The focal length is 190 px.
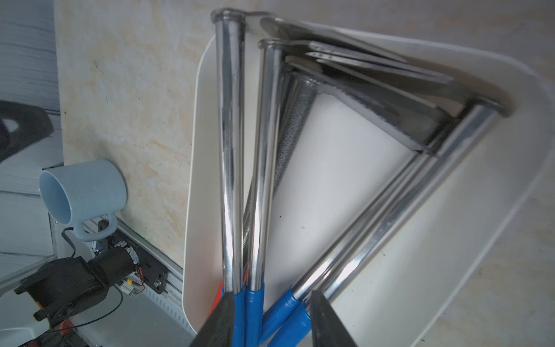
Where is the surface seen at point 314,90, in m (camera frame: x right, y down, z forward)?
(0.036, -0.076, 0.174)

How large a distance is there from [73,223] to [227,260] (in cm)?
32.3

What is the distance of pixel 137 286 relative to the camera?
1.461 ft

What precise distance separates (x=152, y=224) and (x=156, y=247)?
5.2 centimetres

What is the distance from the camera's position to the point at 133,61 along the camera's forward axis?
0.31 m

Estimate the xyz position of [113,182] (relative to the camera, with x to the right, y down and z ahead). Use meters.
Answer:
(-0.303, 0.002, 0.367)

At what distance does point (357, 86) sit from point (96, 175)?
0.44 m

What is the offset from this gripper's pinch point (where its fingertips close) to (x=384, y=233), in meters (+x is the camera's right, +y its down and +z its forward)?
(0.097, -0.008, 0.075)

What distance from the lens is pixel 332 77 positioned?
0.529 ft

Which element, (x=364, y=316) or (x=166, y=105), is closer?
(x=364, y=316)

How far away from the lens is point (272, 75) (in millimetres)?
151

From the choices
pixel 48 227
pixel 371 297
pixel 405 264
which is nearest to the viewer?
pixel 405 264

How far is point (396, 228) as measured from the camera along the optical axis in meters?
0.17

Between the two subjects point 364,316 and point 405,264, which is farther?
point 364,316

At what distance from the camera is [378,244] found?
17.5 centimetres

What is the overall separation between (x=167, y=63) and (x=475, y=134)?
0.36 m

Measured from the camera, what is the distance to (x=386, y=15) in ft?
0.59

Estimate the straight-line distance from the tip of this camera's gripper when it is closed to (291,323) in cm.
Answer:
17.7

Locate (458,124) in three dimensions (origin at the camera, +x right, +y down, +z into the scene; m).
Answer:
(0.135, -0.039, 0.142)

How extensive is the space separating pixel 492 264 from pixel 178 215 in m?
0.43

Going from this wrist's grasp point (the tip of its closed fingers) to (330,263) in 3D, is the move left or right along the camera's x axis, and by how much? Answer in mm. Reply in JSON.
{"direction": "right", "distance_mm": 57}

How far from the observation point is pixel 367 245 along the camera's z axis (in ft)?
0.58

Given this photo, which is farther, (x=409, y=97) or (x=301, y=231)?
(x=301, y=231)

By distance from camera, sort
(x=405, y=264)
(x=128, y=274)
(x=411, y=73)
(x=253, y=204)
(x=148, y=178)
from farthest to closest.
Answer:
1. (x=128, y=274)
2. (x=148, y=178)
3. (x=405, y=264)
4. (x=253, y=204)
5. (x=411, y=73)

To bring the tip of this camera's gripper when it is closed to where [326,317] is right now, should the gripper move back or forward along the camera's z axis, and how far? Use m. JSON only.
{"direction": "back", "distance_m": 0.022}

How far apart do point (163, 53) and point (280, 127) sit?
0.743ft

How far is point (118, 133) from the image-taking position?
36.7 centimetres
